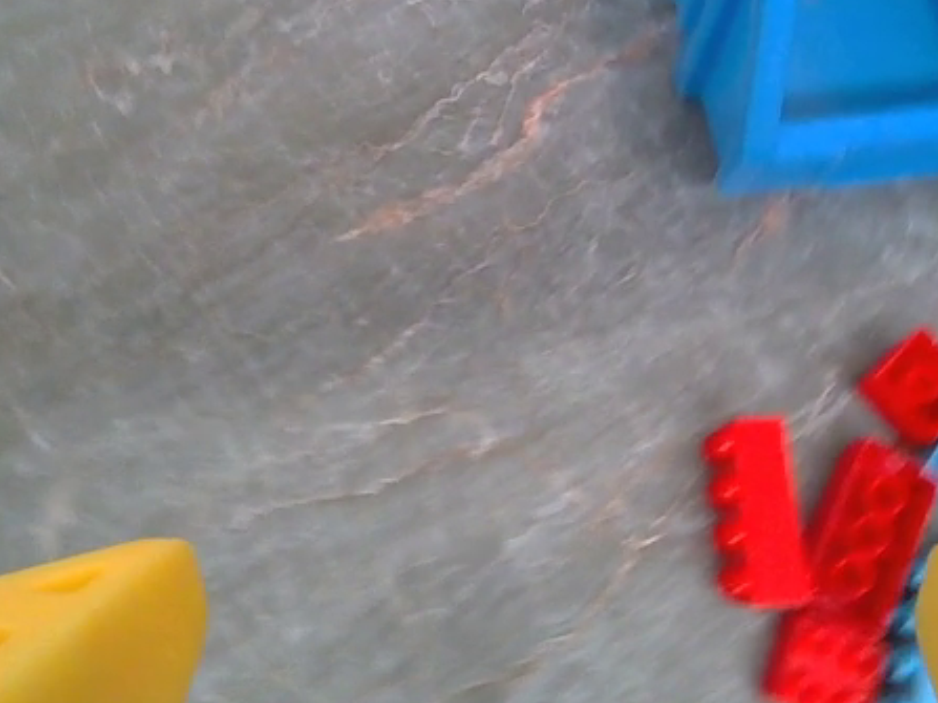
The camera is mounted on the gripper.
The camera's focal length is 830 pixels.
**Question:** Pushing the red lego at <752, 492> leftward: does that bring it nearer the image centre?
**Answer:** yes

**Question:** If the gripper swept sideways toward the red lego at <752, 492>, which of its sides, right or left, would the gripper reach last, as seen from the camera?
**Answer:** right

